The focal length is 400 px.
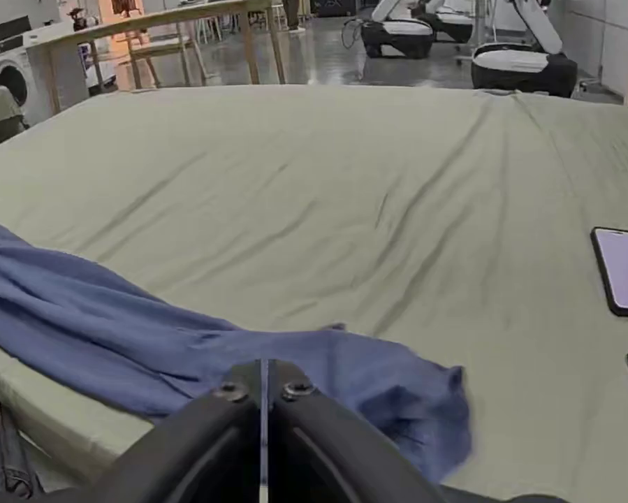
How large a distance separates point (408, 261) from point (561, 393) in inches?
9.16

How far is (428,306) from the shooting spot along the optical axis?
16.25 inches

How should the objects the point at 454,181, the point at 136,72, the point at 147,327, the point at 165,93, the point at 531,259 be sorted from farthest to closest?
the point at 136,72, the point at 165,93, the point at 454,181, the point at 531,259, the point at 147,327

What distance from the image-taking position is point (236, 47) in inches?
202.18

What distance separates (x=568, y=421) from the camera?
0.939ft

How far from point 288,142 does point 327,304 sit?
467 mm

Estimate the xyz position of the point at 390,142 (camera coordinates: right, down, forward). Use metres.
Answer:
(0.155, -0.212, 0.762)

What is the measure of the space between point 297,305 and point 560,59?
2.546 metres

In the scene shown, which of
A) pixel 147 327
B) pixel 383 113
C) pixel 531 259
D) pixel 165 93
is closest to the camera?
pixel 147 327

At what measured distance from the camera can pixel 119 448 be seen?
28.9 centimetres

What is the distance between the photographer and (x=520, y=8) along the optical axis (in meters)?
1.969

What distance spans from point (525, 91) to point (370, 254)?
229.5cm

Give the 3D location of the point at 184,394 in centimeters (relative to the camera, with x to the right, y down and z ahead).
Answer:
(-11.1, 13.0, 32.8)

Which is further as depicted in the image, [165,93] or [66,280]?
[165,93]

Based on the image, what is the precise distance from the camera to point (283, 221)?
554 millimetres

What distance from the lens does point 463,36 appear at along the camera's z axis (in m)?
4.126

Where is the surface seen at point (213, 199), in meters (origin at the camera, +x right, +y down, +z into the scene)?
(-0.160, -0.082, 0.613)

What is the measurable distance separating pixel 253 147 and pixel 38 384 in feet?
1.960

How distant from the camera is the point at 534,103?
951mm

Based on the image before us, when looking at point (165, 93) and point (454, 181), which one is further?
point (165, 93)

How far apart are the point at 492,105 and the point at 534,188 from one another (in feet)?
1.537

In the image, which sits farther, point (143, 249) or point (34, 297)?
point (143, 249)

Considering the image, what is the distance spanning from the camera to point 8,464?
337mm
